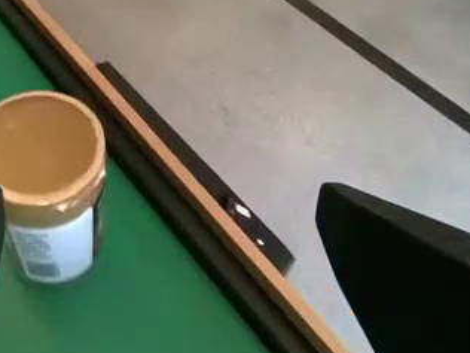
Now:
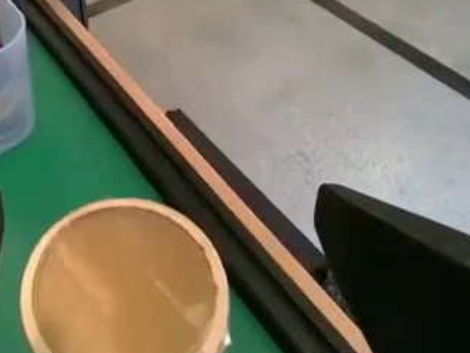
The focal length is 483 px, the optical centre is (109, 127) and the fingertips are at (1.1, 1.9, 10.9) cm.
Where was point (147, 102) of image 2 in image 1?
[80, 53]
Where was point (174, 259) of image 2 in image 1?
[80, 135]
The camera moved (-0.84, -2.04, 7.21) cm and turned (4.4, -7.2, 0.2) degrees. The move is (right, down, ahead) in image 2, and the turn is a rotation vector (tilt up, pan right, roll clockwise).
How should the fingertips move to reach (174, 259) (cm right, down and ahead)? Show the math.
Match in image 1: (80, 135)
Lens distortion: small
Without the rotation = (80, 135) rotated by (-4.4, 7.2, -0.2) degrees = (141, 172)
Disparity in y = 172 - 259 = -87 px
Pixels from centre = 172 - 127 = 45 px
Depth = (focal length * move down - pixels from centre * move ahead) / disparity = (483 * (-2.04) - 45 * 7.21) / (-87) = (-985.32 - 324.45) / (-87) = -1309.77 / (-87) = 15.1 cm
Right of the camera = (x - centre x) * depth / focal length = (174 - 109) * 15.1 / 483 = 2.0 cm
Down from the camera = (y - centre y) * depth / focal length = (259 - 127) * 15.1 / 483 = 4.1 cm
From the fingertips = (right, down, depth) - fingertips = (2.0, 4.1, 15.1) - (1.1, 1.9, 10.9) = (0.9, 2.2, 4.2) cm
Would the fingertips close on that exact spot? no
